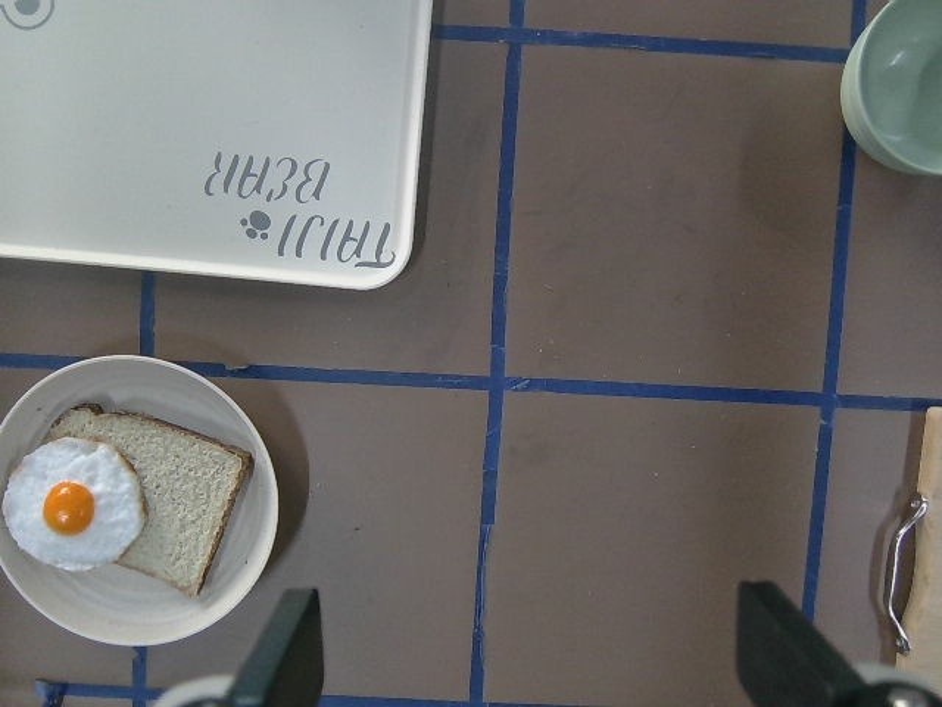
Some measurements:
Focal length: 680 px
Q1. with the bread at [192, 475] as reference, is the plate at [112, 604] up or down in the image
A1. Down.

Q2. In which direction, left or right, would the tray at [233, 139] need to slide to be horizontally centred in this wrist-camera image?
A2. Right.

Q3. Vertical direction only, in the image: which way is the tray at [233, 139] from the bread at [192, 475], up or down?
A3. Up.

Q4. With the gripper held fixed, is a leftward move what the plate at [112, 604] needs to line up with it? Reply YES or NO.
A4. NO.

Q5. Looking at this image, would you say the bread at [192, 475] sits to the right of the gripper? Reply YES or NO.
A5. NO.

